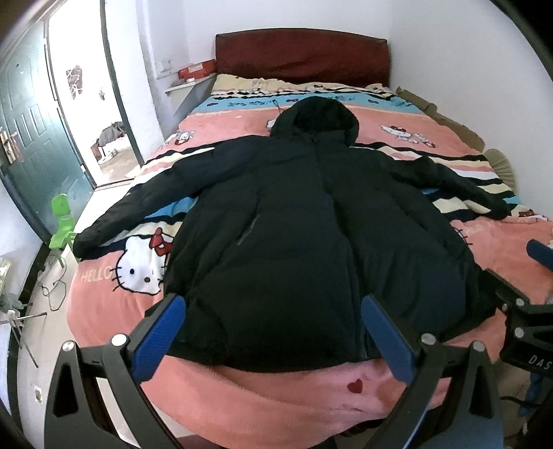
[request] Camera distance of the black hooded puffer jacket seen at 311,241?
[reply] 29.7 centimetres.
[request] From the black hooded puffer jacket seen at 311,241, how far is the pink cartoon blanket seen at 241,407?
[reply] 23.7 centimetres.
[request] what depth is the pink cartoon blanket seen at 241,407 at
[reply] 18.0 centimetres.
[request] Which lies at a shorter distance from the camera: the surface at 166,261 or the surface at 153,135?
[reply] The surface at 166,261.
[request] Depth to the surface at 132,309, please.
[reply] 28.9 centimetres.
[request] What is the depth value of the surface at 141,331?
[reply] 6.9 centimetres.
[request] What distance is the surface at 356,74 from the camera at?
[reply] 132.5 centimetres.
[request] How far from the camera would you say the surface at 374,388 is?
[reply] 19.6 centimetres.
